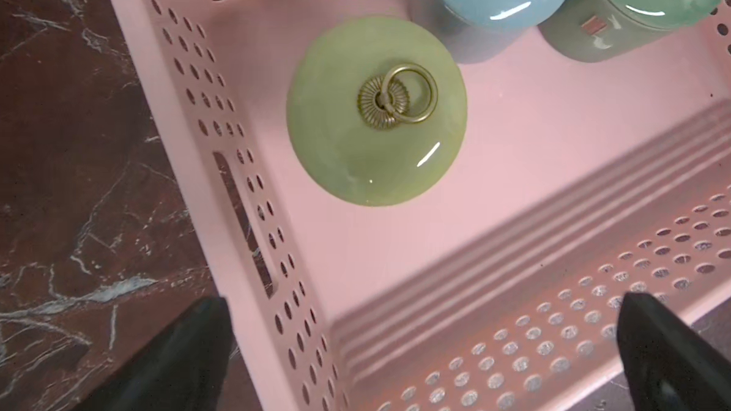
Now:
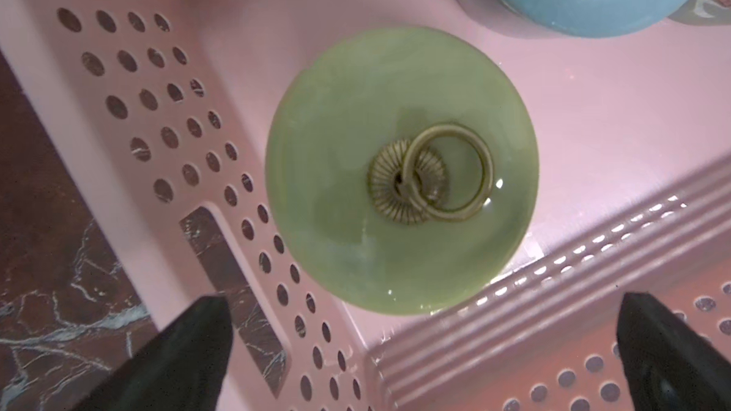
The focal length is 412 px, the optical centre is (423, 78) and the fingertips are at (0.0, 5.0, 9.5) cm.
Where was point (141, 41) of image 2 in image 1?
[190, 36]
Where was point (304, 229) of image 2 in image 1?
[312, 137]
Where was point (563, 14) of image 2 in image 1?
[480, 11]
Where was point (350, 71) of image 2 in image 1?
[349, 36]
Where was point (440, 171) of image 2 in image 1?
[404, 95]
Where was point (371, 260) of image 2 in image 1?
[357, 157]
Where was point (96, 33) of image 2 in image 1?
[168, 20]
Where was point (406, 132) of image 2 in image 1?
[383, 69]
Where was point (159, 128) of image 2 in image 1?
[201, 92]
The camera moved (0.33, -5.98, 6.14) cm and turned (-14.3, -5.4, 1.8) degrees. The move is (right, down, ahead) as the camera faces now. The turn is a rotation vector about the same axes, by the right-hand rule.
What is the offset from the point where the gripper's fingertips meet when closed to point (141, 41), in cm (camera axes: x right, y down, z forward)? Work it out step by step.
Match in image 1: (190, 36)
Lens distortion: small
Corrected for the turn = (190, 36) rotated by (14.3, 5.4, -1.8) degrees = (225, -61)
Parallax in y = -61 − 41 = -102 px
Pixels from centre = -61 − 78 = -139 px
Depth = (focal length × move down − pixels from centre × move ahead) / parallax = (412 × (-5.98) − (-139) × 6.14) / (-102) = (-2463.76 − (-853.46)) / (-102) = -1610.3 / (-102) = 15.8 cm
Right of the camera = (x − centre x) × depth / focal length = (141 − 423) × 15.8 / 412 = -10.8 cm
Down from the camera = (y − centre y) × depth / focal length = (41 − 78) × 15.8 / 412 = -1.4 cm
Offset = (right, down, depth) − fingertips = (-10.8, -1.4, 15.8) − (0.0, 5.0, 9.5) = (-10.8, -6.4, 6.3) cm
Would closing now pinch that exact spot? no
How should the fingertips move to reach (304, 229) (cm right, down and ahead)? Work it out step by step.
Match in image 1: (312, 137)
Lens distortion: small
Corrected for the turn = (312, 137) rotated by (14.3, 5.4, -1.8) degrees = (354, 36)
Parallax in y = 36 − 229 = -193 px
Pixels from centre = 36 − 78 = -42 px
Depth = (focal length × move down − pixels from centre × move ahead) / parallax = (412 × (-5.98) − (-42) × 6.14) / (-193) = (-2463.76 − (-257.88)) / (-193) = -2205.88 / (-193) = 11.4 cm
Right of the camera ≈ -3.3 cm
Down from the camera ≈ 3.9 cm
Offset = (right, down, depth) − fingertips = (-3.3, 3.9, 11.4) − (0.0, 5.0, 9.5) = (-3.3, -1.1, 1.9) cm
Would closing now pinch that exact spot? no
